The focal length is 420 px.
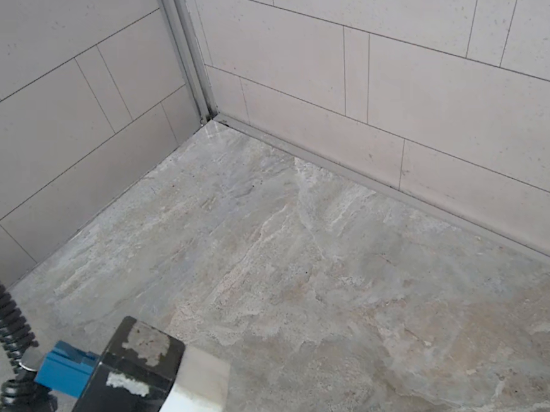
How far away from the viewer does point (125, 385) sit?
14.4cm

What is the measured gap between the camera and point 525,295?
472 millimetres

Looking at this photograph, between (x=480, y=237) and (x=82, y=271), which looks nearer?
(x=480, y=237)

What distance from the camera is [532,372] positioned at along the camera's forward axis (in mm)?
415

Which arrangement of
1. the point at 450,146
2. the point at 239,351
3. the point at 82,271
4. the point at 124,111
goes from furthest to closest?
the point at 124,111
the point at 82,271
the point at 450,146
the point at 239,351

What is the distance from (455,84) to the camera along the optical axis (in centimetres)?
48.6

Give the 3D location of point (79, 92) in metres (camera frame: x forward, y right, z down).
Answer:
(0.685, -0.282, -0.151)

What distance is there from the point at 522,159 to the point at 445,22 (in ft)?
0.554

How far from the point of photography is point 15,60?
614 millimetres

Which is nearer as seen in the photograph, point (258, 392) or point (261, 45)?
point (258, 392)

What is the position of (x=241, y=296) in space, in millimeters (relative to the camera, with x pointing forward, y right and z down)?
(550, -41, 112)

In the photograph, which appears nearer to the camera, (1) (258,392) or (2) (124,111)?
(1) (258,392)

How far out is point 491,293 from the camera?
483mm

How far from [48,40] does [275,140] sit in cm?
33.8

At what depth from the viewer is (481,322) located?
46.3cm

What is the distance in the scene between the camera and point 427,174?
588 mm

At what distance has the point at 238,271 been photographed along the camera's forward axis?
0.577 m

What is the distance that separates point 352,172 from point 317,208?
8.4 centimetres

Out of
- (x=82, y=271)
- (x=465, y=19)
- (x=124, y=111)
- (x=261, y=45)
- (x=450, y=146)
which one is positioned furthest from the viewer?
(x=124, y=111)

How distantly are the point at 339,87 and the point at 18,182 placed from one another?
0.475 m

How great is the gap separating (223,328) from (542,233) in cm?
42.1

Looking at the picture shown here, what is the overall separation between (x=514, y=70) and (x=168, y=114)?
57.9 centimetres

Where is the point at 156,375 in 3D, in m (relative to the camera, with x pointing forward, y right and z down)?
(0.145, -0.040, 0.055)
